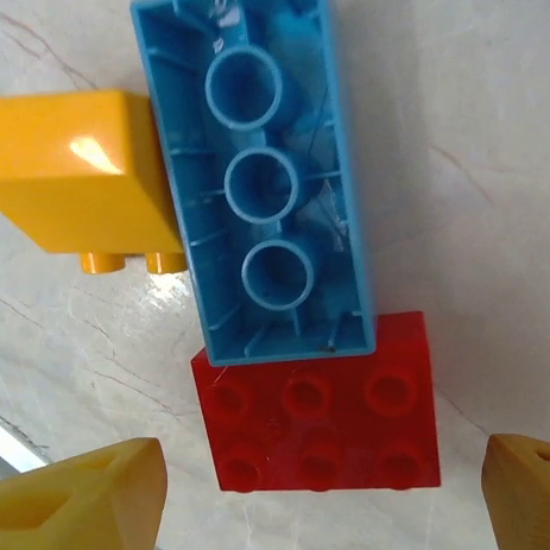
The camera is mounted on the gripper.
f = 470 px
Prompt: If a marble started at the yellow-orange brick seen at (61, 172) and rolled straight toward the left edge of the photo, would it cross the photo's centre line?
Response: no

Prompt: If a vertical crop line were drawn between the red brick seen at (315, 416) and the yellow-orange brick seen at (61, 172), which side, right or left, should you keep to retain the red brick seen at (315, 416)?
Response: right

